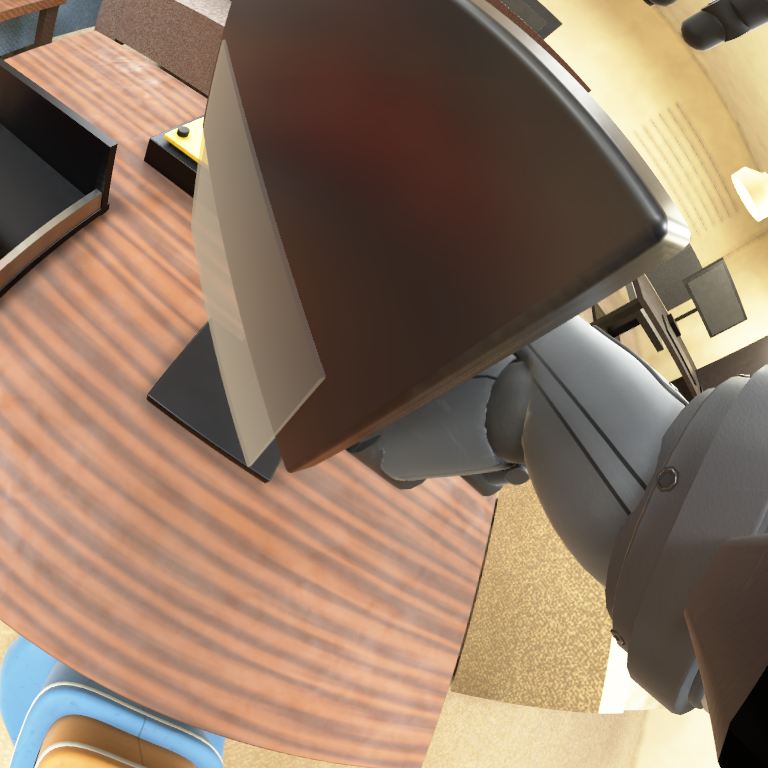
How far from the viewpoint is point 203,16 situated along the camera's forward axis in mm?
919

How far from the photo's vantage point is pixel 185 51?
104.1cm

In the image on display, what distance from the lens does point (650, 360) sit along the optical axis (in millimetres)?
4324

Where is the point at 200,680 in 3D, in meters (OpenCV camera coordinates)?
(-0.157, 0.254, 0.248)

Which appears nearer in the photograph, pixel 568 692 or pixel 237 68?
pixel 237 68

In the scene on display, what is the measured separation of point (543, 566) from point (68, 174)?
4.485 feet

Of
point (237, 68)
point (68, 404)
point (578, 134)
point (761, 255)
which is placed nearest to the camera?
point (578, 134)

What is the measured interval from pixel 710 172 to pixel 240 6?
5.784m

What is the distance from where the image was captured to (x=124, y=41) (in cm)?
100.3

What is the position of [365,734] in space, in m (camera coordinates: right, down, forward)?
(-0.019, 0.366, 0.301)

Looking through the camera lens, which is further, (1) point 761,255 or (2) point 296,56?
(1) point 761,255

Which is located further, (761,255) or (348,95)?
(761,255)

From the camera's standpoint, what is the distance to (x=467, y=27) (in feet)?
0.115

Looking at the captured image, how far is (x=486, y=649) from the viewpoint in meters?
0.985

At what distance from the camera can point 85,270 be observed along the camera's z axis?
0.316m

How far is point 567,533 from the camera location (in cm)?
6.5

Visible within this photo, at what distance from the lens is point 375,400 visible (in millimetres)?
74

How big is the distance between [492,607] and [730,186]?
5637 mm

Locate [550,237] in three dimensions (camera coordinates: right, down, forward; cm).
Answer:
(1.7, -1.5, 3.7)

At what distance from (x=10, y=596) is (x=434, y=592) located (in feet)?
1.440

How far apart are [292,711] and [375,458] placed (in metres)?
0.341

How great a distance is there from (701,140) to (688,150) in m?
0.238

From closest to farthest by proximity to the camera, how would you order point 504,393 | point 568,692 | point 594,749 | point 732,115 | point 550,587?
point 504,393 → point 568,692 → point 550,587 → point 594,749 → point 732,115
